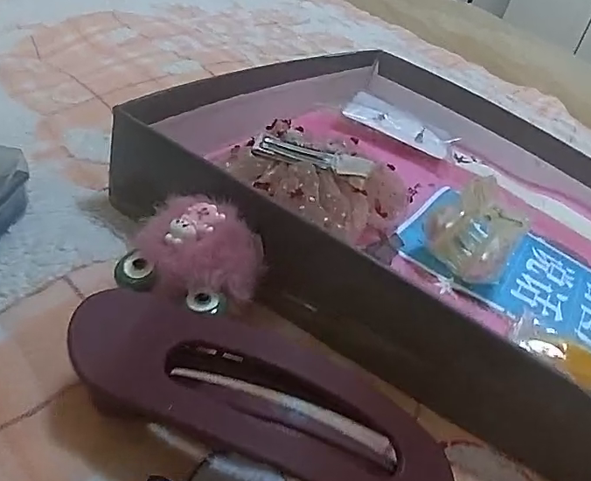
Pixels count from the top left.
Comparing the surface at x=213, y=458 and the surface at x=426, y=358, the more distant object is the surface at x=426, y=358.
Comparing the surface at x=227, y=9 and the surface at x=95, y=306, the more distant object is the surface at x=227, y=9.
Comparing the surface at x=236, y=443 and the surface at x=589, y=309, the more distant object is the surface at x=589, y=309.
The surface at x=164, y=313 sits 129 millimetres from the camera.
